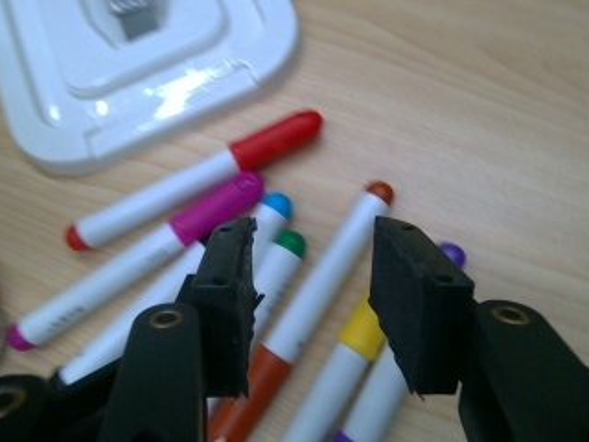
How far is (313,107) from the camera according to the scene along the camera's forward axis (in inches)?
8.33

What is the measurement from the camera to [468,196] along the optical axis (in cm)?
19.2

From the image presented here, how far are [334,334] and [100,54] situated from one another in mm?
196

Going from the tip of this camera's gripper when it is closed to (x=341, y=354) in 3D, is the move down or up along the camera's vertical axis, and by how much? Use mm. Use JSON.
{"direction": "down", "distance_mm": 48}

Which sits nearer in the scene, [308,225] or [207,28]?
[308,225]

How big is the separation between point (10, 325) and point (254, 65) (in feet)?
0.59

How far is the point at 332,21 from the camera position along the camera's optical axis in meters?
0.23

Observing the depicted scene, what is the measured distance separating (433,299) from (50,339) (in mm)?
186

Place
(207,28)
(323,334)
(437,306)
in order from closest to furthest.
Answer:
1. (437,306)
2. (323,334)
3. (207,28)

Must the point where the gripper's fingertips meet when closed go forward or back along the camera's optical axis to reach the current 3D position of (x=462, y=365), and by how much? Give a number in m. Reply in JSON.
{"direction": "back", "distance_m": 0.038}

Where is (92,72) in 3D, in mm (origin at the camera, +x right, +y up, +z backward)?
(-112, 82, -216)

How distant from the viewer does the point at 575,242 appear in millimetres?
183

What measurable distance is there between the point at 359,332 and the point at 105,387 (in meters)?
0.12

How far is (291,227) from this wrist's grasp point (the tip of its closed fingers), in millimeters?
82

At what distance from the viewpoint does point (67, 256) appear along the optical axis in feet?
0.65

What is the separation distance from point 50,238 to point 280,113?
136 millimetres

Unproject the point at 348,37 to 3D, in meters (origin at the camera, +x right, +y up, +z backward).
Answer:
(0.030, 0.102, -0.223)

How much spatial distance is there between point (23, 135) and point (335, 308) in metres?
0.18

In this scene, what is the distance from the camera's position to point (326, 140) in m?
0.21

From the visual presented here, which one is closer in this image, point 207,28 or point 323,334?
point 323,334

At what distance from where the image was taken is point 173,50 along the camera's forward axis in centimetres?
21.7

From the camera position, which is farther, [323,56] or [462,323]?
[323,56]

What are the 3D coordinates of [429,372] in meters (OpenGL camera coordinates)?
(0.025, -0.029, -0.076)

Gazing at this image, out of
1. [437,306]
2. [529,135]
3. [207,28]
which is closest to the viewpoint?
[437,306]

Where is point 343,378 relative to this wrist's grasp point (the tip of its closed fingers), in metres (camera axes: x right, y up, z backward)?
(0.015, -0.057, -0.049)

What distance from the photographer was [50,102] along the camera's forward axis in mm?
214

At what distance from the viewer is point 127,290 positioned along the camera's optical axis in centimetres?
19.0
